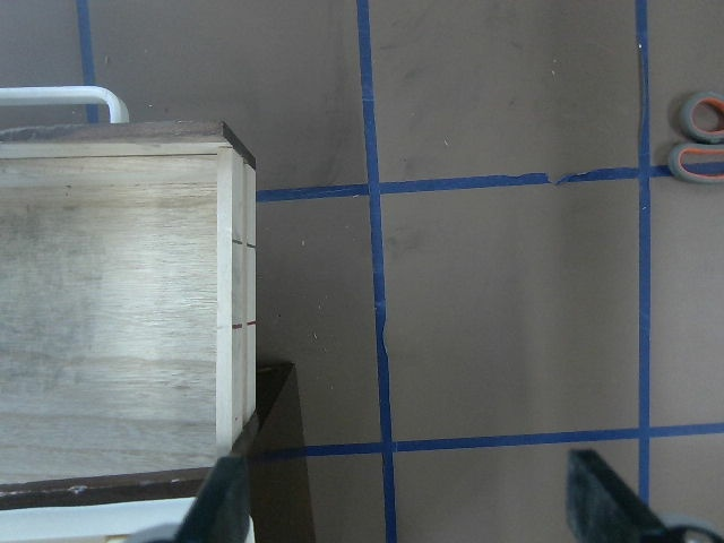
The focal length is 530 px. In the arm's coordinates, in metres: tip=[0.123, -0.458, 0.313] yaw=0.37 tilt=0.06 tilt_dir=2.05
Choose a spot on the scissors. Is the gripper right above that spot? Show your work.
Scissors: at (680, 170)
Spot straight below the gripper: (383, 322)
Gap right in the image ≈ 0.255 m
Gap up in the image ≈ 0.127 m
Image right, in the arm's axes = (cos(yaw), sin(yaw)) = (cos(0.37), sin(0.37)) = (0.932, 0.362)
Image up, in the arm's axes = (-sin(yaw), cos(yaw)) = (-0.362, 0.932)
Move = gap right × image right + gap up × image up = 0.255 × (0.932, 0.362) + 0.127 × (-0.362, 0.932) = (0.192, 0.211) m
New position = tip + move = (0.123, -0.458) + (0.192, 0.211) = (0.315, -0.247) m
Length of the move = √(0.192² + 0.211²) = 0.285 m
Lined up (within 0.02 m)? 0.285 ≥ 0.02, so no
